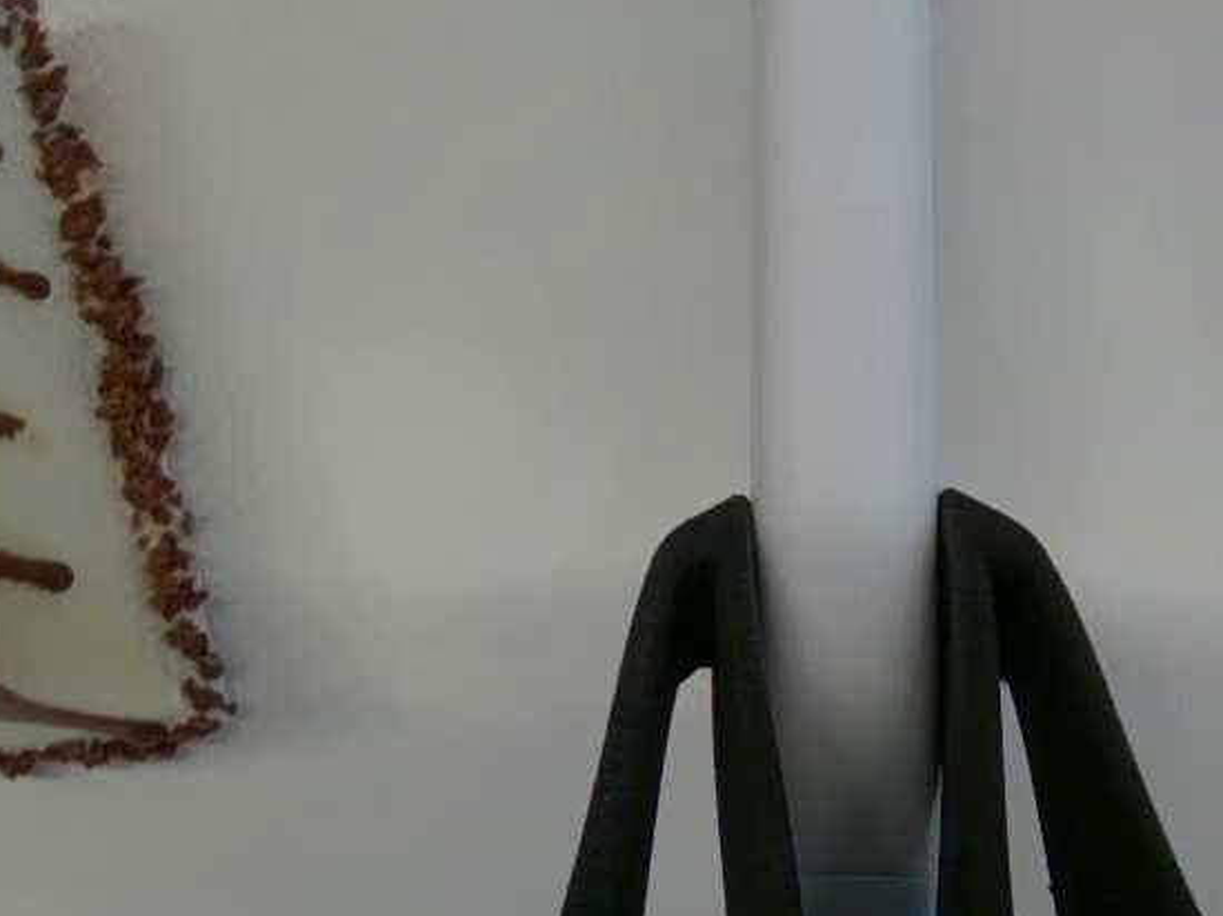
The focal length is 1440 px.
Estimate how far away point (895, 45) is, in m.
0.144
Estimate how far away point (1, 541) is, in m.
0.151
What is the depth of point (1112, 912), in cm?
9.9
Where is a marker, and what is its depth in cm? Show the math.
Location: (841, 250)
Endpoints: (757, 526), (935, 526)
Size in pixels = 935 - 757 = 178 px
Physical size ≈ 1.7 cm
Distance = focal length × physical size / size in pixels = 1440 × 1.7 / 178 = 13.8 cm
